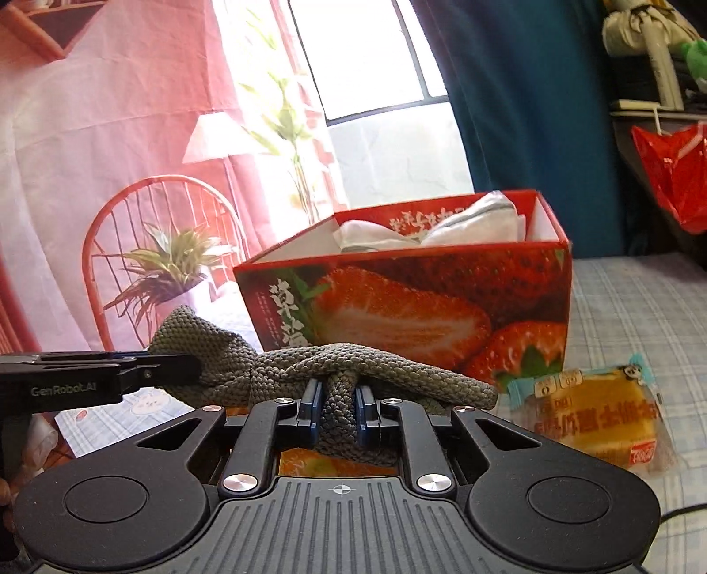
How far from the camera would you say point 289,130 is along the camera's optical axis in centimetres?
89.8

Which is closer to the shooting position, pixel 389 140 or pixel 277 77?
pixel 277 77

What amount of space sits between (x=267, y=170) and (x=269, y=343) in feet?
2.129

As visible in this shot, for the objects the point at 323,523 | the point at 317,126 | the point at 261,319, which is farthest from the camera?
the point at 317,126

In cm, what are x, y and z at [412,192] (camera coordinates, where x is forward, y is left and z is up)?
(203.3, -48.4, 76.0)

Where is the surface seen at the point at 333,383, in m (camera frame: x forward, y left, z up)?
(0.133, 0.002, -0.031)

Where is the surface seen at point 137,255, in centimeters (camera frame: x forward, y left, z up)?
(55.0, 39.0, 10.3)

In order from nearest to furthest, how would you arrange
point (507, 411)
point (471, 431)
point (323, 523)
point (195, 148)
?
point (323, 523) → point (471, 431) → point (507, 411) → point (195, 148)

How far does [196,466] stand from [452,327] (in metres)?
0.214

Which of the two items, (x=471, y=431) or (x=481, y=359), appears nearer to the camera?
(x=471, y=431)

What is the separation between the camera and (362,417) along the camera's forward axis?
0.101 metres

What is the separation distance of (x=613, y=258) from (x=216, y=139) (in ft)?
2.852

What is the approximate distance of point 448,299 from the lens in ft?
0.758

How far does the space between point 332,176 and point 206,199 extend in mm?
543

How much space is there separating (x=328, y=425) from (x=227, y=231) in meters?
0.709

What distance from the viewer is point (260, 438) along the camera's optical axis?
7.3cm

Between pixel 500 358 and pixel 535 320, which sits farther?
pixel 500 358

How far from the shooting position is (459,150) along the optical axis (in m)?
1.838

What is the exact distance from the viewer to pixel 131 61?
452mm

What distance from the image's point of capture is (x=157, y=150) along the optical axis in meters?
0.558

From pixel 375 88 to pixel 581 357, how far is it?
7.305 ft

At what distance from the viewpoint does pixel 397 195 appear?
205.8 centimetres

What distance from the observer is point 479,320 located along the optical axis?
0.745 ft
